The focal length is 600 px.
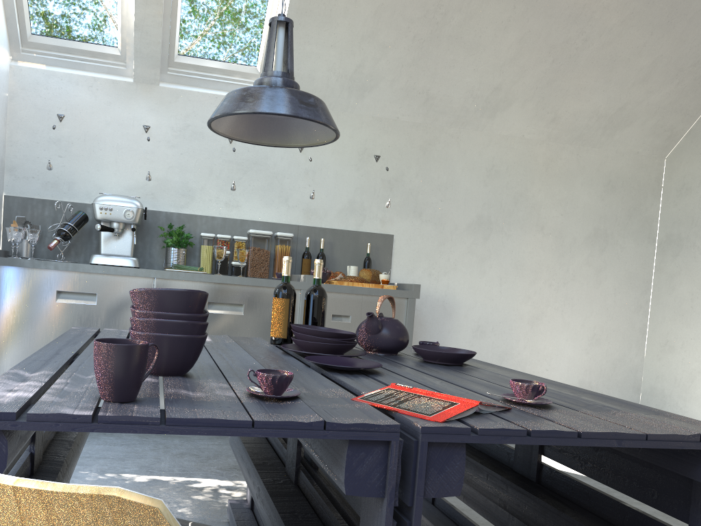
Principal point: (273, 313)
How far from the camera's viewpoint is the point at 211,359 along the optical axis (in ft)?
5.86

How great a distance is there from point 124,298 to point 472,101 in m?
3.00

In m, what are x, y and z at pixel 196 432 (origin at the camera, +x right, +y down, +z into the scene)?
(-0.14, 0.20, 1.03)

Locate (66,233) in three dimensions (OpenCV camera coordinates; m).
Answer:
(-1.34, -0.52, 3.85)

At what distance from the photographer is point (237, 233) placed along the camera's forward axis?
175 inches

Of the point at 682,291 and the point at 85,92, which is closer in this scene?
the point at 85,92

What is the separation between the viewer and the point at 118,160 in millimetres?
4244

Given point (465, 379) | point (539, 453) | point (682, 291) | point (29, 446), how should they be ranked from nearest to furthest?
1. point (29, 446)
2. point (465, 379)
3. point (539, 453)
4. point (682, 291)

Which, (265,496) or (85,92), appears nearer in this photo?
(265,496)

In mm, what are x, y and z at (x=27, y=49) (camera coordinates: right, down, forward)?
(-1692, -1813, 4106)

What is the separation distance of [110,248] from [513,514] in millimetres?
3036

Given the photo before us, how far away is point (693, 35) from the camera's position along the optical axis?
4.27 meters

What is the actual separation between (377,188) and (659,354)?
281 cm

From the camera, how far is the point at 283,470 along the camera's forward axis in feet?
6.28

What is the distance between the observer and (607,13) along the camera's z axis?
410cm

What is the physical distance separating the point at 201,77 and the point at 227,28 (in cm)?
38

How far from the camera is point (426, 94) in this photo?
4475mm

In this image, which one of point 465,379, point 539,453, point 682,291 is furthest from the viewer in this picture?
point 682,291

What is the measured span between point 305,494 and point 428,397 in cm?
58

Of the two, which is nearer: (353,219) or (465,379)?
(465,379)

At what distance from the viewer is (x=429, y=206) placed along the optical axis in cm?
473

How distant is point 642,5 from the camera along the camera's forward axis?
4.07m

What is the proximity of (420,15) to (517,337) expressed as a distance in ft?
8.52
